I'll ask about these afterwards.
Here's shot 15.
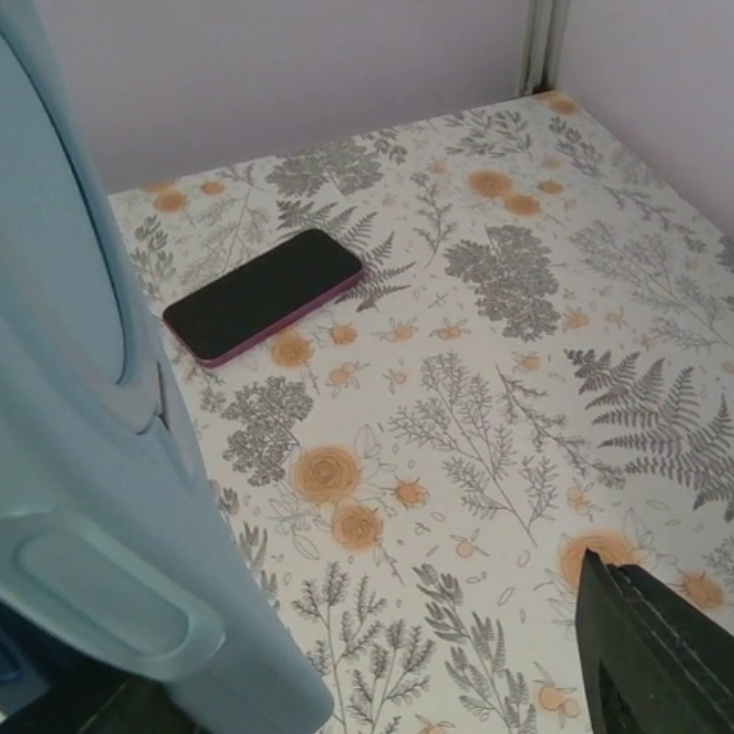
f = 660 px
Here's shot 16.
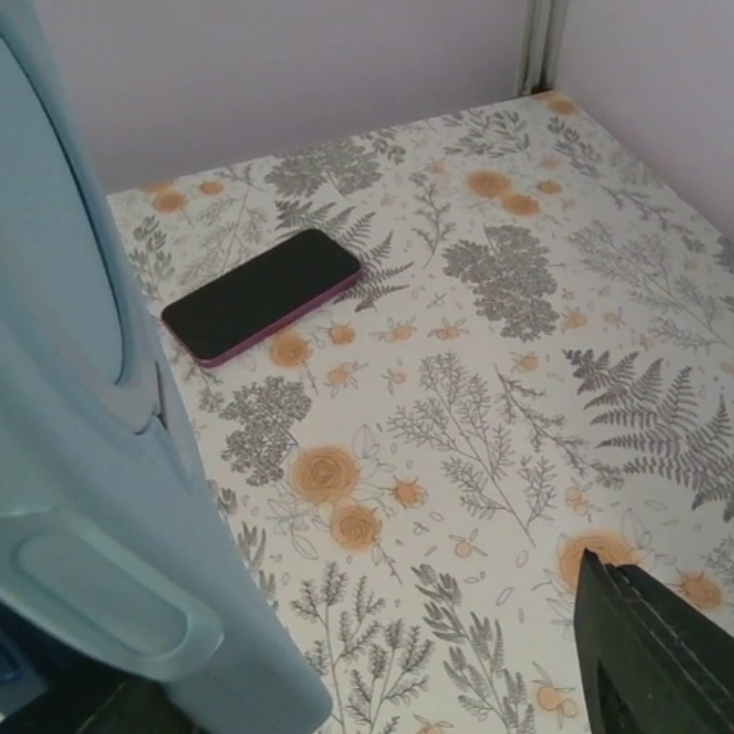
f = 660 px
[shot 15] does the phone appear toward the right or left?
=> Left.
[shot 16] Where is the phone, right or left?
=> Left.
